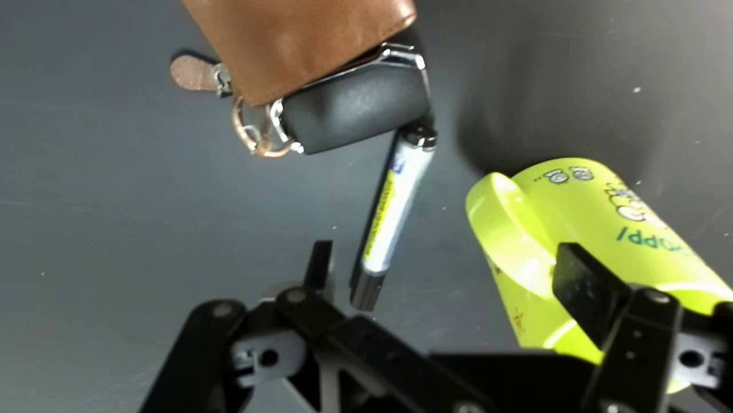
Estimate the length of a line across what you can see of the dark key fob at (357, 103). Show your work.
Real size ≈ 7.0 cm
Edges: (292, 138), (425, 67)
Apparent size = √((425 − 292)² + (138 − 67)²) = 151 px
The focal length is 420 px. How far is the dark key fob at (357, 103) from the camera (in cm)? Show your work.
Depth = focal length × real size ÷ apparent size = 420 × 7.0 ÷ 151 = 19.5 cm
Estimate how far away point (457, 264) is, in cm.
27.7
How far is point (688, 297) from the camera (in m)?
0.161
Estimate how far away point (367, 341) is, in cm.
9.0
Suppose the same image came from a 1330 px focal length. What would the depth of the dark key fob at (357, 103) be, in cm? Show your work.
Depth = focal length × real size ÷ apparent size = 1330 × 7.0 ÷ 151 = 61.7 cm
